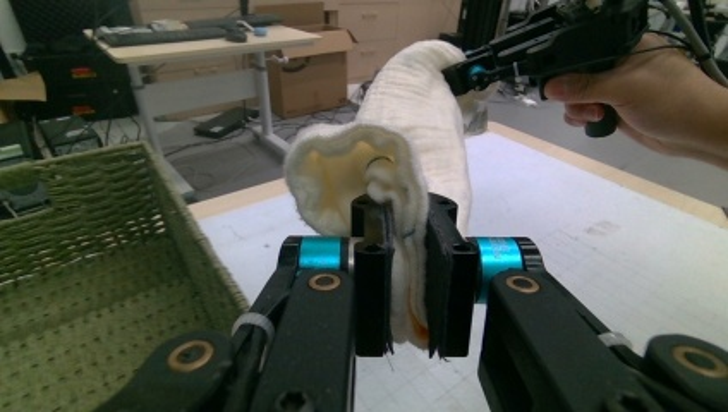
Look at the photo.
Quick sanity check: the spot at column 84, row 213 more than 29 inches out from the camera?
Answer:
no
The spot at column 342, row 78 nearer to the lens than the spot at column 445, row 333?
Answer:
no
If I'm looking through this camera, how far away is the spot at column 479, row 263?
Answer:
about 3.1 inches
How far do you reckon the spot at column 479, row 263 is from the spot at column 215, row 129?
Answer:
about 93.7 inches
